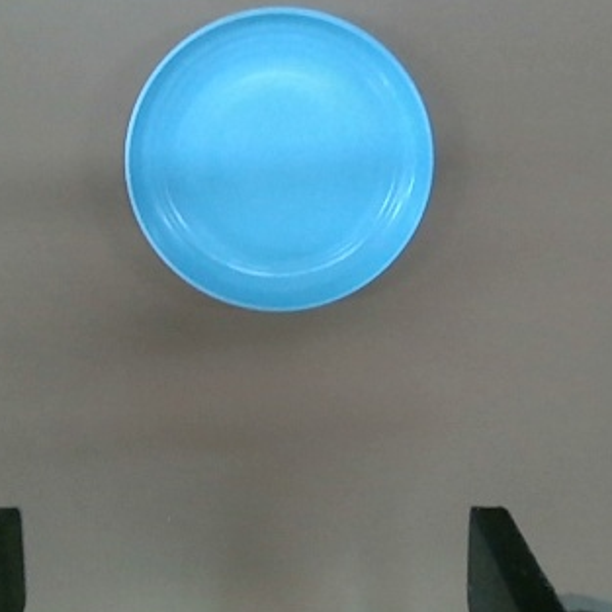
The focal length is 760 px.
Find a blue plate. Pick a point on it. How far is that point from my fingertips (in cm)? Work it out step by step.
Where the fingertips would meet: pixel (247, 523), depth ≈ 16.4 cm
Blue plate: pixel (278, 151), depth ≈ 50.1 cm
Forward = object depth − fingertip depth = 50.1 − 16.4 = 33.7 cm
Right of the fingertips ≈ -0.1 cm
Down from the fingertips ≈ -11.9 cm
Total distance = √(forward² + right² + down²) = √(33.7² + (-0.1)² + (-11.9)²) = 35.7 cm
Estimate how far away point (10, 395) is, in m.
0.542
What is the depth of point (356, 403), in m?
0.563
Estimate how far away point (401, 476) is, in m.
0.583
